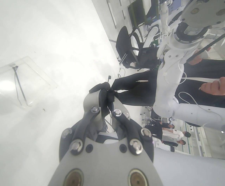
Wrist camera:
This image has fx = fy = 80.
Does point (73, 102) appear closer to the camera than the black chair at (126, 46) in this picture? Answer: yes
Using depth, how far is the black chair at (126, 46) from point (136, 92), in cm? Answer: roughly 72 cm
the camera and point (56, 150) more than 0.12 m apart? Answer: yes
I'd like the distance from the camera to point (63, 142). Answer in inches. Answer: roughly 3 in
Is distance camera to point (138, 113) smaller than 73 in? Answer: no
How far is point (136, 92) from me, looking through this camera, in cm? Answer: roughly 81 cm
